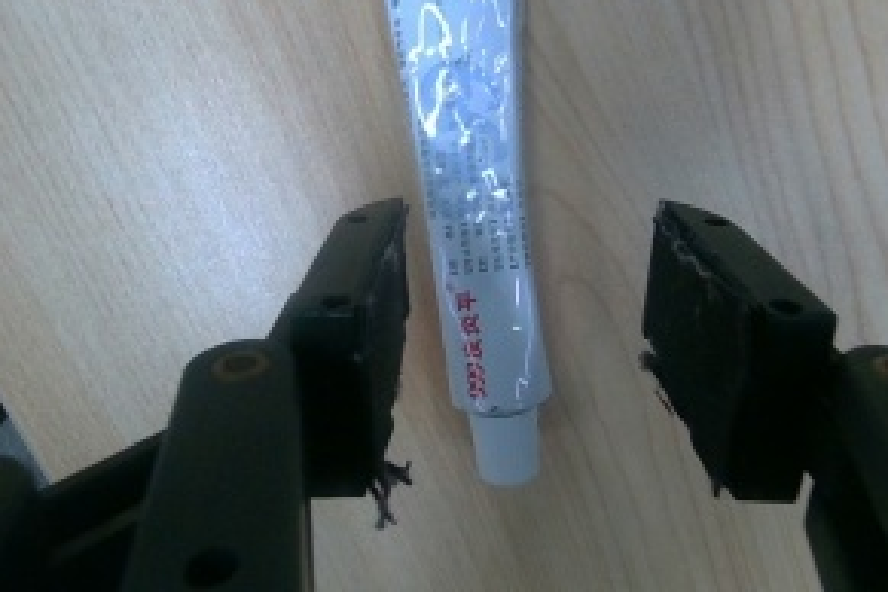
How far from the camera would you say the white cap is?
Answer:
0.138 m
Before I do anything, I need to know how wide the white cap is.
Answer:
0.013 m
